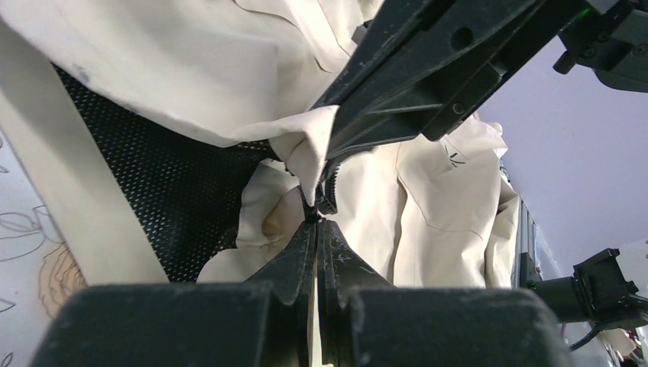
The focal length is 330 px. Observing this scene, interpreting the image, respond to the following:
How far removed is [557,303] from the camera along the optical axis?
46.6 cm

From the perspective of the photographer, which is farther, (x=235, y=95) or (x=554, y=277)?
(x=554, y=277)

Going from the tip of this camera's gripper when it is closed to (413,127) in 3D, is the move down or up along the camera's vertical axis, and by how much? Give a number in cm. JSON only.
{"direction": "up", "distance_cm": 5.0}

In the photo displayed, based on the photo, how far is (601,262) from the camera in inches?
17.19

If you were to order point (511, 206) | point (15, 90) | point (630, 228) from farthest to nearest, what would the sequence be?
1. point (630, 228)
2. point (511, 206)
3. point (15, 90)

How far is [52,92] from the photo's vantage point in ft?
0.460

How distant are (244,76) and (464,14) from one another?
0.440ft

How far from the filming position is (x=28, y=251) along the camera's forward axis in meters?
0.116

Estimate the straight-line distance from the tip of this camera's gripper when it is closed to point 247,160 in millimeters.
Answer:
80

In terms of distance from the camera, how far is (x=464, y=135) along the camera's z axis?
1.638 ft

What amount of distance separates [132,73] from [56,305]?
0.343 ft

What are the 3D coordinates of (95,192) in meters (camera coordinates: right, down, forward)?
(-0.098, 0.002, 0.138)

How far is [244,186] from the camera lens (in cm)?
19.6

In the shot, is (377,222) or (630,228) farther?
(630,228)

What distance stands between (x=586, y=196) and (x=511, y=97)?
26.9 centimetres

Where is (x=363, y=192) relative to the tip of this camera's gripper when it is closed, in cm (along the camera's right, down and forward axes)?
(3.3, -1.5, 12.2)

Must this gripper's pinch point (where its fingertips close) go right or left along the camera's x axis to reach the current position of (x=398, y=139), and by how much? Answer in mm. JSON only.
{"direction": "right", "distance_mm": 40}

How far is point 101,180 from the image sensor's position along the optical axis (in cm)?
14.1

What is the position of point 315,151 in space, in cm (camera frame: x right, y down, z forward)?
(-0.4, -1.3, 12.1)

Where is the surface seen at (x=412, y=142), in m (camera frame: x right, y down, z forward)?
(0.099, -0.051, 0.375)

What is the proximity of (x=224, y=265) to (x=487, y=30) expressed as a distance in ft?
0.496

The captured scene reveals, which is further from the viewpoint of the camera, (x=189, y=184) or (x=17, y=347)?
(x=189, y=184)

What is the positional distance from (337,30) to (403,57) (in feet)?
0.872

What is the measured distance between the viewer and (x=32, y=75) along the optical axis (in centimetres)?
13.7

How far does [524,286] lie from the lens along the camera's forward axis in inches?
20.10

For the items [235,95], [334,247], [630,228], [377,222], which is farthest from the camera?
[630,228]

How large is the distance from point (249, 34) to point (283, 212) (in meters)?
0.131
